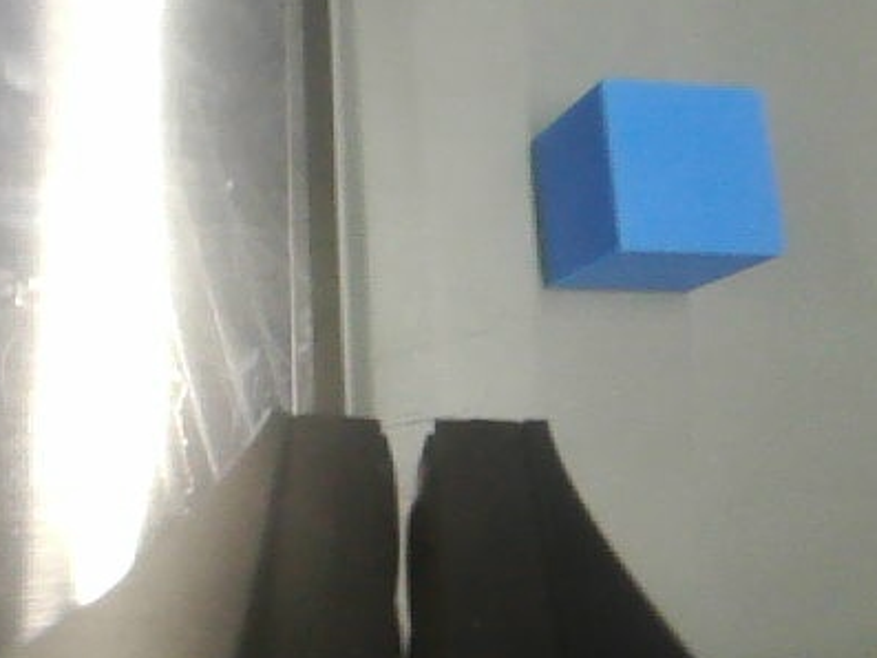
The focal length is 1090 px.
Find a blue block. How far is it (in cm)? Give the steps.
Location: (657, 186)
Endpoints: (538, 194), (774, 174)
Apparent size = sqrt((774 - 538)^2 + (194 - 174)^2) = 237 px
Physical size ≈ 4.8 cm
Distance from the camera = focal length * physical size / apparent size = 1090 * 4.8 / 237 = 22.1 cm
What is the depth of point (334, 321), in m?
0.22
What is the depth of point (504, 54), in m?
0.26
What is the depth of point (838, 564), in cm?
24.5
